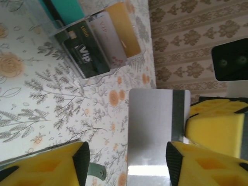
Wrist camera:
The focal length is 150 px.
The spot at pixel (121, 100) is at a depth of 39.4 centimetres.
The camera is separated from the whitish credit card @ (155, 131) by 10.8 centimetres.
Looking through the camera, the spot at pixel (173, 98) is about 10.8 centimetres away.
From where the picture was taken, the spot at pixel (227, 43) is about 15.9 centimetres away.
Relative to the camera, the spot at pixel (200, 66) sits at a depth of 62.8 centimetres.
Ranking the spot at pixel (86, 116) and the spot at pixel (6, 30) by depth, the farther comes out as the spot at pixel (86, 116).
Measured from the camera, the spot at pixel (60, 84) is 23.2 centimetres away.
